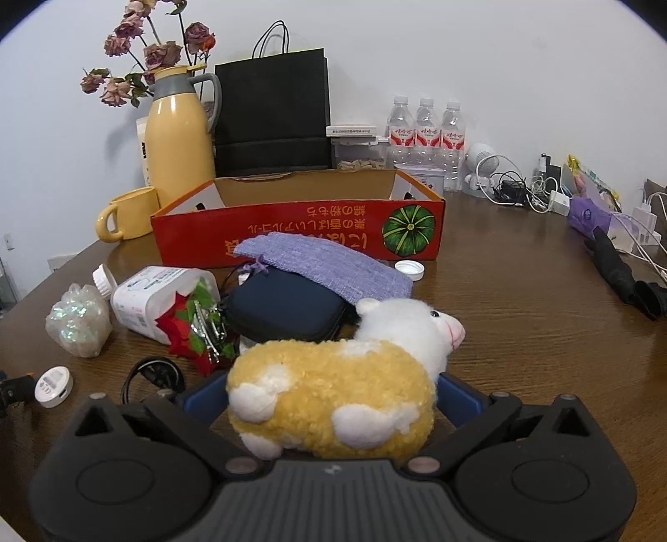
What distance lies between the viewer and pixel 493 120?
2.005ft

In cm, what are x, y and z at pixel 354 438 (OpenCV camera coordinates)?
(0.6, 4.3, 9.0)

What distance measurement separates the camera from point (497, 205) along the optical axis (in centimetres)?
59.8

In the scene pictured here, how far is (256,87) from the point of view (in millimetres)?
534

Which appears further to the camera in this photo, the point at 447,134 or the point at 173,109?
the point at 447,134

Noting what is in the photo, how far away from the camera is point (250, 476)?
0.172ft

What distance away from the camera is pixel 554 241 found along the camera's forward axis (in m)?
0.422

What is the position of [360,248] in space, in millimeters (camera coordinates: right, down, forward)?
(28, -56, 330)

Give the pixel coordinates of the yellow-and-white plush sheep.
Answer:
(334, 392)

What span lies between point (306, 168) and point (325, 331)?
0.525m

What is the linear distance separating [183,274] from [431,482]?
233mm

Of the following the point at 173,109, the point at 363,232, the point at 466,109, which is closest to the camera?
the point at 363,232

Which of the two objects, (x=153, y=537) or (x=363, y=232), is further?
(x=363, y=232)

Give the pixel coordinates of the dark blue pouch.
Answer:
[288, 309]

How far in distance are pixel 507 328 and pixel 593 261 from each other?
297 mm

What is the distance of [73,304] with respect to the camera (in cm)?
19.7

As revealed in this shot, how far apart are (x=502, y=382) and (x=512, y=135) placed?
2.435ft

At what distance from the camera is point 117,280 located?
1.080 feet

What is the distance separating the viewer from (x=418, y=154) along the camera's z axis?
2.103ft
